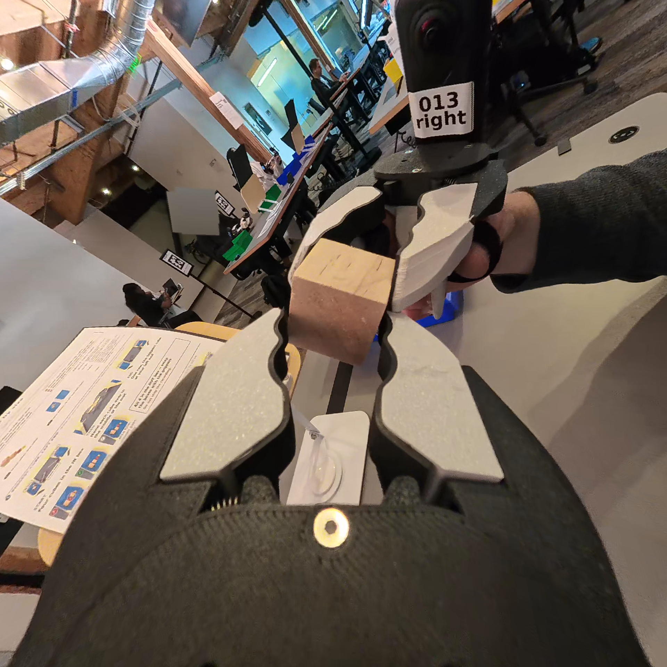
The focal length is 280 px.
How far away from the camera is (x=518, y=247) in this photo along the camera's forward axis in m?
0.218

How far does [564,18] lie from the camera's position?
1971mm

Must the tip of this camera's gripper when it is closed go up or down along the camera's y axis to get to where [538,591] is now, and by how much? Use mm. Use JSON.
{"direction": "down", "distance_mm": 49}

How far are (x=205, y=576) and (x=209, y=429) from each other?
0.032 metres

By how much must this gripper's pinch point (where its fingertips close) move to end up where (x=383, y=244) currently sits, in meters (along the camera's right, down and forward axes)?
(0.033, -0.049, 0.043)

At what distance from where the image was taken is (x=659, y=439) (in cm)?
25.6

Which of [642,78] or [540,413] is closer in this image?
[540,413]

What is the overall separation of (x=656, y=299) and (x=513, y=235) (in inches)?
9.75

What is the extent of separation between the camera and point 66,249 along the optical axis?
3.742 metres

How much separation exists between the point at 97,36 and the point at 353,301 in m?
5.700

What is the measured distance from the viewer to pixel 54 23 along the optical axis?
103.02 inches

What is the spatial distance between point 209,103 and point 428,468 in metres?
5.046

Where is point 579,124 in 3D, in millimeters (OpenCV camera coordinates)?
(1386, -1178, 1578)

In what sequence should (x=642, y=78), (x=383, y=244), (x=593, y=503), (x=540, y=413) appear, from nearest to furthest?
1. (x=383, y=244)
2. (x=593, y=503)
3. (x=540, y=413)
4. (x=642, y=78)

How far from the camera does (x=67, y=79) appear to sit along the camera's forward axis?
8.934 ft

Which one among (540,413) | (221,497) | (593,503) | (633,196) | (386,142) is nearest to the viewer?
(221,497)

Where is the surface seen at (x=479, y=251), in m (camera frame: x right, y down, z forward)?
(0.080, -0.045, 0.154)

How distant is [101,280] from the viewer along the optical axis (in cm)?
392.7

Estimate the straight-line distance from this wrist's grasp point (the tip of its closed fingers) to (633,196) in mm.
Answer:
262

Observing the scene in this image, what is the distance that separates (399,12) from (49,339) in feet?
15.548

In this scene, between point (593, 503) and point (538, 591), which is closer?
point (538, 591)

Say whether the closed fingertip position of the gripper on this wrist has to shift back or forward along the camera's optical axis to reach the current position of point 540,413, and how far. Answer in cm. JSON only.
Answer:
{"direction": "forward", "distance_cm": 18.7}

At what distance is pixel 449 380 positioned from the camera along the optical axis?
0.085 m

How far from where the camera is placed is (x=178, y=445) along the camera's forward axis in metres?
0.067

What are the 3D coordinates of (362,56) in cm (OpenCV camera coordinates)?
(49.5, -472.1, 477.4)

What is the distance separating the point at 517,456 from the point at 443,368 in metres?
0.031

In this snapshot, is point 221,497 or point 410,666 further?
point 221,497
